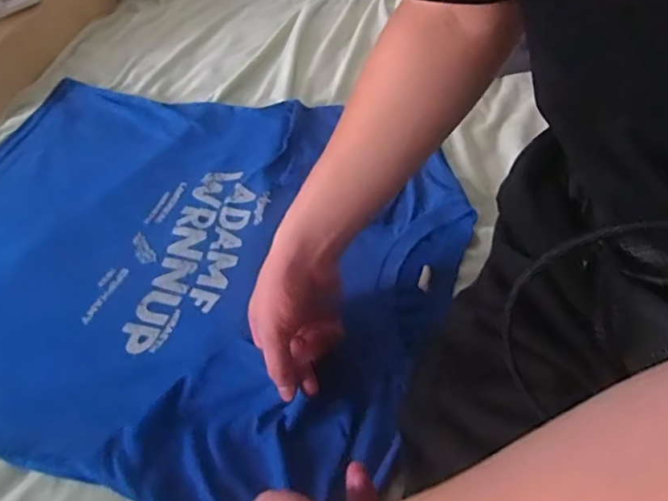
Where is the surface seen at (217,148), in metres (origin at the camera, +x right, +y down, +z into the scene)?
(-0.162, -0.145, 0.764)

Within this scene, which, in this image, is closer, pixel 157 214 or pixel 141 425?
pixel 141 425

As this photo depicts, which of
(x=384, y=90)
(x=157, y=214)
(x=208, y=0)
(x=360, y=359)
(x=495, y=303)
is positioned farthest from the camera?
(x=208, y=0)

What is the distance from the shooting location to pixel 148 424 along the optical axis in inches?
20.16

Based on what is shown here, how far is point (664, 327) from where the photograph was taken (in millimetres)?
296

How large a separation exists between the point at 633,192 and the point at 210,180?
1.831 feet

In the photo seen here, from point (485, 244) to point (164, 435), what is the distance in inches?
14.46

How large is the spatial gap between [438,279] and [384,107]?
0.727 ft

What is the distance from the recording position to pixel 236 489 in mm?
489

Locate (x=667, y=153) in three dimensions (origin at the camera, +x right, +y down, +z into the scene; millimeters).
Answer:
(156, -46, 255)

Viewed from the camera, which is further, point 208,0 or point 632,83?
point 208,0

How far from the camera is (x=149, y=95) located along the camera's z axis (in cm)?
87.7

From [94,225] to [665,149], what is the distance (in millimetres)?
642

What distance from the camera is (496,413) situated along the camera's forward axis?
1.098 ft

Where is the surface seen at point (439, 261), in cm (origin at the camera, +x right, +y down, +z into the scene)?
(11.4, 0.9, 60.4)

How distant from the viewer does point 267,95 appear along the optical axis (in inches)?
33.11

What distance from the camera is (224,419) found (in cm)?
51.5

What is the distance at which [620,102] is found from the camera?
25.8cm

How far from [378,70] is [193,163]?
1.307ft

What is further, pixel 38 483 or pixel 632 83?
pixel 38 483

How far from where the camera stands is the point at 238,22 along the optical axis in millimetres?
1007

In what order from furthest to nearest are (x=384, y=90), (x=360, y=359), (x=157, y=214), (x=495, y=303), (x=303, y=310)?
(x=157, y=214) > (x=360, y=359) > (x=303, y=310) > (x=384, y=90) > (x=495, y=303)

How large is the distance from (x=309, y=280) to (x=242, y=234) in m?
0.196
